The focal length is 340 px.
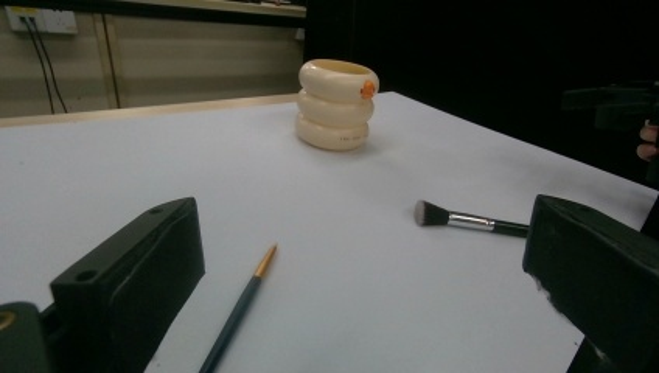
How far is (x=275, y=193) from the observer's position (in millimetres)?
330

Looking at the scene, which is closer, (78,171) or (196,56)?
(78,171)

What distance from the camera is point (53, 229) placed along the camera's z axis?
0.245 m

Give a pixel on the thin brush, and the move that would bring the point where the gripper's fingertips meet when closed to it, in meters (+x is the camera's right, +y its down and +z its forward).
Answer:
(237, 306), offset (-0.066, 0.066, 0.090)

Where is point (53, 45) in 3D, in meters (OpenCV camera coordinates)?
(-0.975, -0.499, 1.186)

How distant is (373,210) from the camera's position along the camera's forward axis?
1.081 ft

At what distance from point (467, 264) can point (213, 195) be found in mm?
231

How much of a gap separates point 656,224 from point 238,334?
0.486m

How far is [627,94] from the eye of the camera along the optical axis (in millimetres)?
374

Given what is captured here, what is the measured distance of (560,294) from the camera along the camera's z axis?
7.8 centimetres

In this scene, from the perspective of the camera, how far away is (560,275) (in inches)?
3.09

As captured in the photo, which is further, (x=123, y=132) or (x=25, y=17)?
(x=25, y=17)

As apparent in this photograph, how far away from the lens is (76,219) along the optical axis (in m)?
0.257

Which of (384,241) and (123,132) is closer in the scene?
(384,241)

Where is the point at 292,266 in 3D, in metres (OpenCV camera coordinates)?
(-0.026, 0.059, 0.248)

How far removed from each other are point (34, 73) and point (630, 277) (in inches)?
63.90

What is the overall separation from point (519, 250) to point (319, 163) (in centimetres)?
22.5

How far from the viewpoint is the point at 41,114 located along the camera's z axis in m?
1.246
